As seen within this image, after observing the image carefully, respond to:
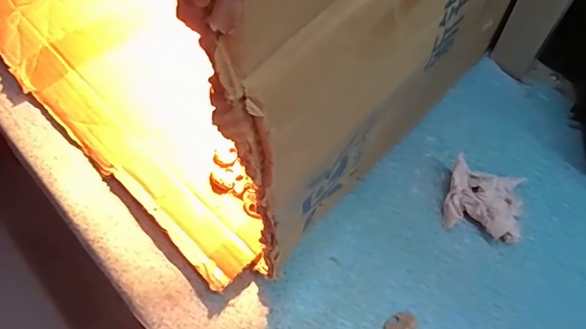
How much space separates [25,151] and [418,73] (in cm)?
34.0

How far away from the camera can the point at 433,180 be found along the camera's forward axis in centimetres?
39.3

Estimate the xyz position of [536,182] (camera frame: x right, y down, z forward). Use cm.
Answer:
(21.4, 1.5, 38.7)

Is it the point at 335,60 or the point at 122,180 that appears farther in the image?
the point at 122,180

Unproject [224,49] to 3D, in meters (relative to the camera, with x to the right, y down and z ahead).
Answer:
(-0.021, -0.037, 0.145)

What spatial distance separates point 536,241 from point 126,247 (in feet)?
1.07

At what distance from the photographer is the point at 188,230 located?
0.36 meters

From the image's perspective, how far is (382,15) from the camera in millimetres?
204

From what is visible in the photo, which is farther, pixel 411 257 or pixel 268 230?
pixel 411 257

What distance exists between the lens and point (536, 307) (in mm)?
339

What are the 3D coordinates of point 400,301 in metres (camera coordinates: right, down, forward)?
(0.081, 0.102, 0.341)

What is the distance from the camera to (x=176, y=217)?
37.2 centimetres

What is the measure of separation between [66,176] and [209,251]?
15.0 centimetres

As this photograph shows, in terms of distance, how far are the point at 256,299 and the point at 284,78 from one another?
21.8 centimetres

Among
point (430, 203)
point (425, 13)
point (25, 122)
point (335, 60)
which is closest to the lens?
point (335, 60)

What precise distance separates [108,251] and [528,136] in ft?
1.22

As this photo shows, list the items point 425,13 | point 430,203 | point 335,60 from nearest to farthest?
point 335,60
point 425,13
point 430,203

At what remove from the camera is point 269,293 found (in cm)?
34.5

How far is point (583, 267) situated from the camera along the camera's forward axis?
352 millimetres

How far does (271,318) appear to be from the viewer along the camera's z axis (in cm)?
33.6

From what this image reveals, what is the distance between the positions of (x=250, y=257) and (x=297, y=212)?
0.08 m

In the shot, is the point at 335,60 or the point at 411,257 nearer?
the point at 335,60

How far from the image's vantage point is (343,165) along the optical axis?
32.0 centimetres
